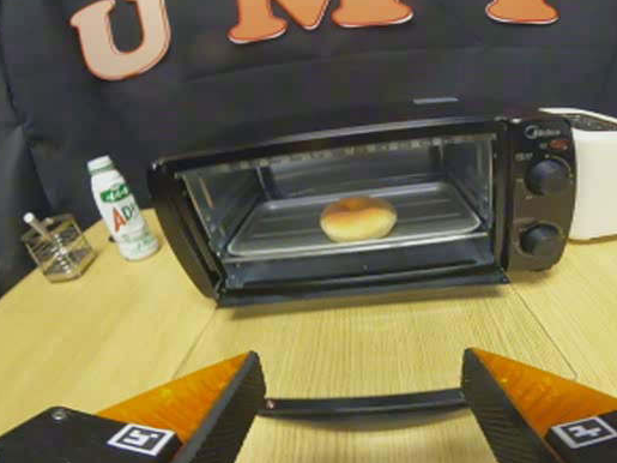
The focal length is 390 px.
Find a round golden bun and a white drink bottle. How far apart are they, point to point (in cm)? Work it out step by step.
Round golden bun: pixel (358, 218), depth ≈ 36.8 cm
White drink bottle: pixel (123, 209), depth ≈ 49.1 cm
Difference in the image plane ≈ 33.7 cm
Depth difference = 49.1 - 36.8 = 12.3 cm
Distance = sqrt(difference in the image plane^2 + depth difference^2) = sqrt(33.7^2 + 12.3^2) = 35.9 cm
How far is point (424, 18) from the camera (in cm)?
66.1
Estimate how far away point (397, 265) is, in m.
0.37
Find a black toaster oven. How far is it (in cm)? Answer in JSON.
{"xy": [528, 197], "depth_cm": 30.6}
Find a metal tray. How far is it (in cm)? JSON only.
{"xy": [290, 230], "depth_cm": 40.4}
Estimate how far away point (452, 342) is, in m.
0.30
